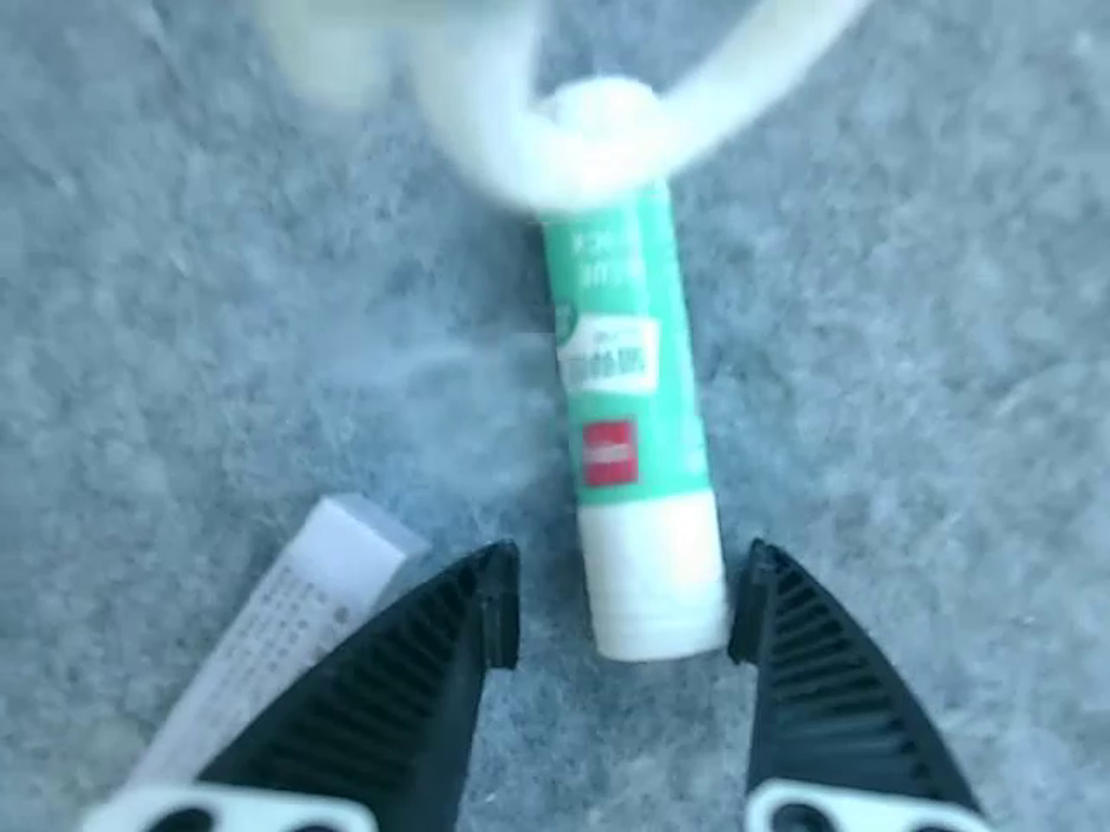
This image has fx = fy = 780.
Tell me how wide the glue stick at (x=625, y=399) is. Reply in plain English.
The glue stick at (x=625, y=399) has a width of 21 millimetres.
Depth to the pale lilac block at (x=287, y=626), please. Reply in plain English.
The depth at the pale lilac block at (x=287, y=626) is 126 millimetres.
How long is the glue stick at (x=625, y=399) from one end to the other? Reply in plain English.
Based on the photo, the length of the glue stick at (x=625, y=399) is estimated at 73 millimetres.
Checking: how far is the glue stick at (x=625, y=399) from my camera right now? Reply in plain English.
Seen from the camera, the glue stick at (x=625, y=399) lies at a depth of 126 millimetres.
